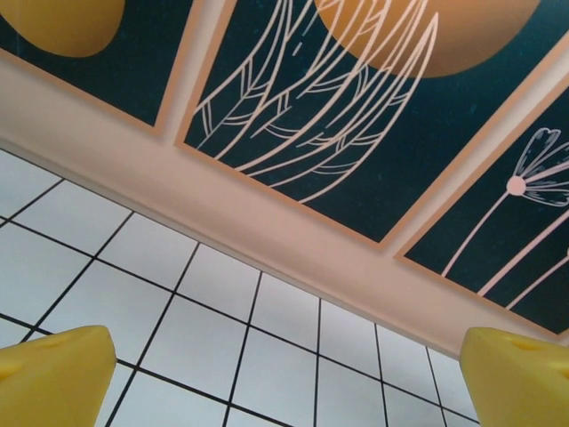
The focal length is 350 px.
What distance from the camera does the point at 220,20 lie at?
38.0 cm

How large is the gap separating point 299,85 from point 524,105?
0.252 meters

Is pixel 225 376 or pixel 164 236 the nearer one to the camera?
pixel 225 376

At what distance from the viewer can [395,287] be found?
21.73 inches

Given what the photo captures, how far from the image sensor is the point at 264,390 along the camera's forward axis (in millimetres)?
385

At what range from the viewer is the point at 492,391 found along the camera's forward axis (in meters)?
0.081

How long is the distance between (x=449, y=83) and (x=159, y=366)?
0.429m

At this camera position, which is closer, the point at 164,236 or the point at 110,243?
the point at 110,243

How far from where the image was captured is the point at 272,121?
43.3cm

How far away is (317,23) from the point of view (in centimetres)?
36.9

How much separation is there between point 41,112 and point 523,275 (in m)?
0.714

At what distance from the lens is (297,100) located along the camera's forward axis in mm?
416

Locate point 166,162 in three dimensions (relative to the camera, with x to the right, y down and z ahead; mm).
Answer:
(-159, -73, 482)

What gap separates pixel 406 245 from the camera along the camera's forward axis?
0.507m

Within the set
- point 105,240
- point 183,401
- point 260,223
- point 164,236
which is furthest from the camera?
point 260,223

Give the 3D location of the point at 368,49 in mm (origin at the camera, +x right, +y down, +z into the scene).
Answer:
(92, -179, 377)

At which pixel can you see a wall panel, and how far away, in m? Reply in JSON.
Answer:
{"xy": [293, 133], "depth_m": 0.438}

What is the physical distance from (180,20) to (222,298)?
330 millimetres
